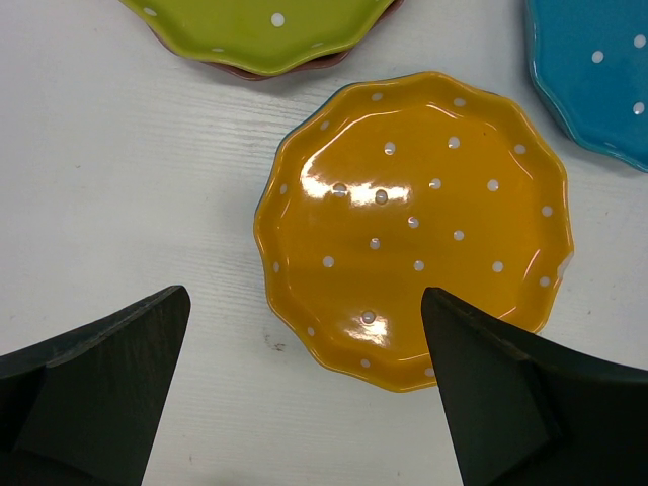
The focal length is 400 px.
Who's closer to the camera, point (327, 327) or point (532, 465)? Point (532, 465) is the nearer one.
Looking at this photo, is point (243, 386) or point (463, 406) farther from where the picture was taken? The farther one is point (243, 386).
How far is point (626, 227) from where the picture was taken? Somewhere near 27.9 cm.
